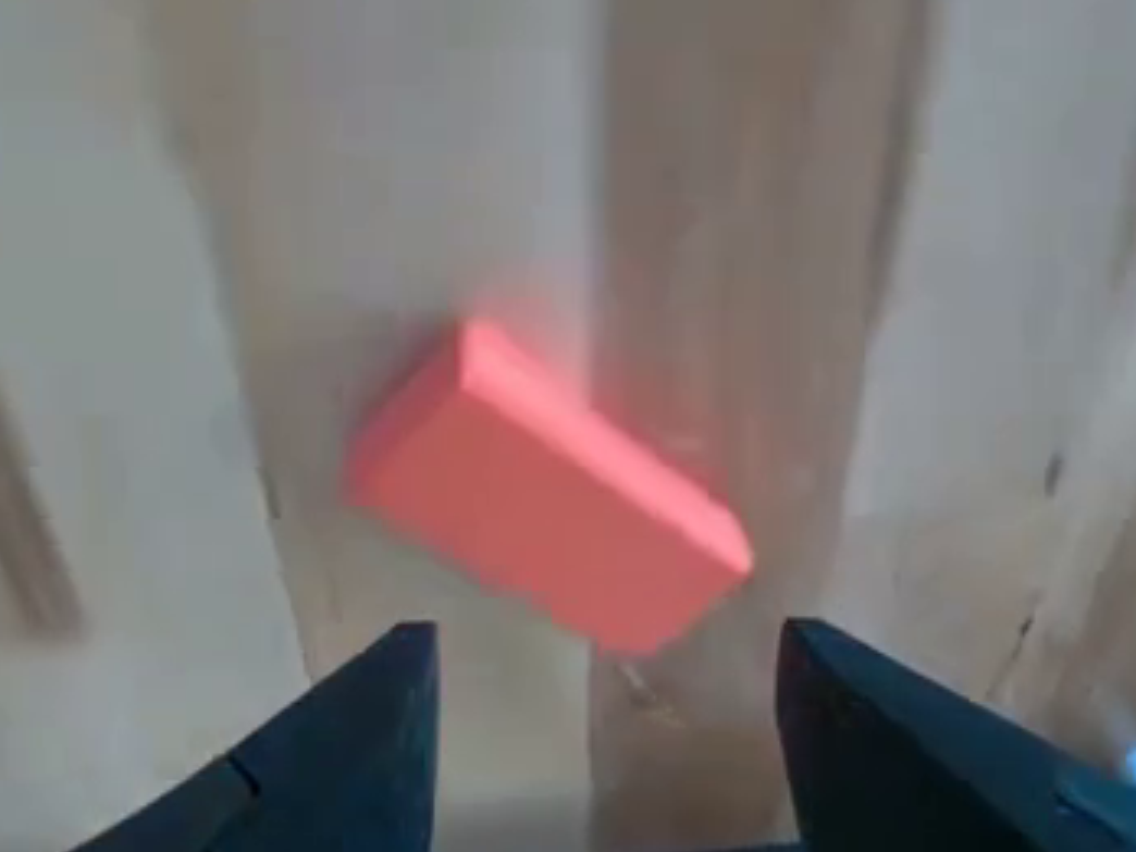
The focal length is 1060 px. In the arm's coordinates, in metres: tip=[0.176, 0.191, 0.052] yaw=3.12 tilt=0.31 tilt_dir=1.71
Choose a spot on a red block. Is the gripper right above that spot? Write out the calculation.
Red block: pixel (494, 468)
Spot straight below the gripper: (569, 350)
Offset right in the picture ≈ -0.012 m
Offset up in the picture ≈ -0.013 m
Picture right, in the arm's axes = (cos(yaw), sin(yaw)) = (cos(3.12), sin(3.12)) = (-1.000, 0.022)
Picture up, in the arm's axes = (-sin(yaw), cos(yaw)) = (-0.022, -1.000)
Move = offset right × picture right + offset up × picture up = -0.012 × (-1.000, 0.022) + (-0.013) × (-0.022, -1.000) = (0.012, 0.013) m
Target = tip + move = (0.176, 0.191) + (0.012, 0.013) = (0.188, 0.204) m
Distance to move = √(0.012² + 0.013²) = 0.018 m
Lined up (within 0.02 m)? 0.018 < 0.02, so yes
